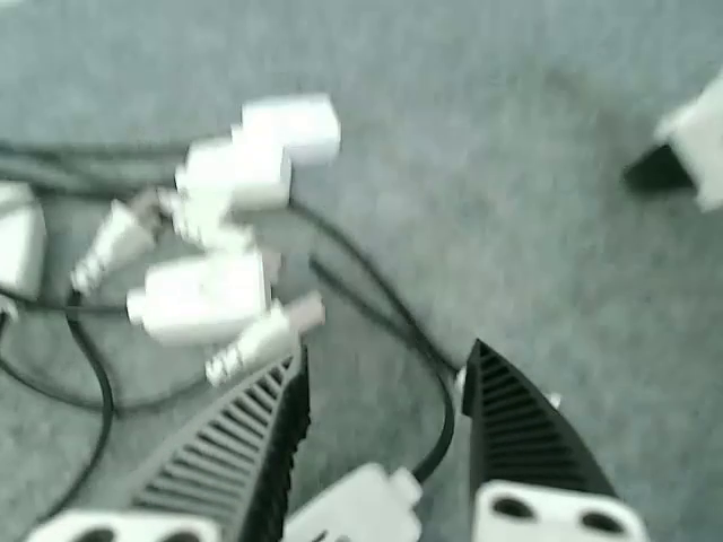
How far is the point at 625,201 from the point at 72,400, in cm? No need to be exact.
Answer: Approximately 28 centimetres.
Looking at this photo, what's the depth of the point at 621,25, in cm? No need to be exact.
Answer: Approximately 37 centimetres.
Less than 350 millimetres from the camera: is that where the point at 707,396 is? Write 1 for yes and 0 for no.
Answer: 1
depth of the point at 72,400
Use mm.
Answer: Approximately 196 millimetres.
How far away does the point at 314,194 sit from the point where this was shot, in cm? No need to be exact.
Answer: Approximately 26 centimetres.
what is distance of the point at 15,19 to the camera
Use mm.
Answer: Approximately 336 millimetres.
